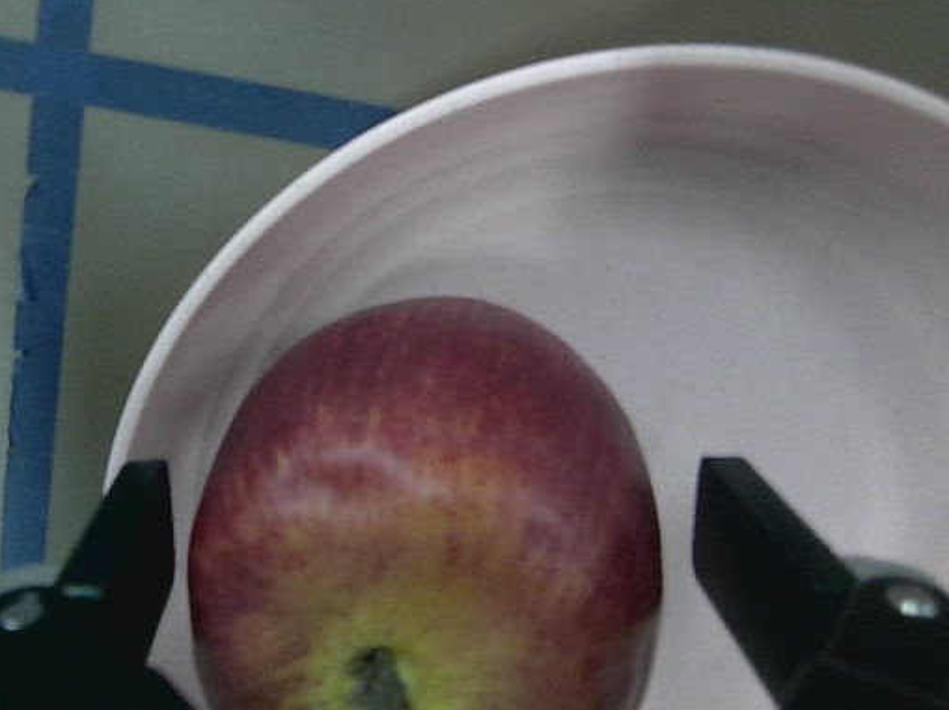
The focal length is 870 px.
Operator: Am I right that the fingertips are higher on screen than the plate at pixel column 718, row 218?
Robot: no
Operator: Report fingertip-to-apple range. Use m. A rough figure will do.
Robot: 0.05 m
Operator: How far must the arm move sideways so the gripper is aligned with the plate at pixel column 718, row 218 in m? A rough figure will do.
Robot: right: 0.05 m
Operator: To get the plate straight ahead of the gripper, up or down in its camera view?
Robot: up
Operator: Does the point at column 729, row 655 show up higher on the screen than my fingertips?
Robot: no
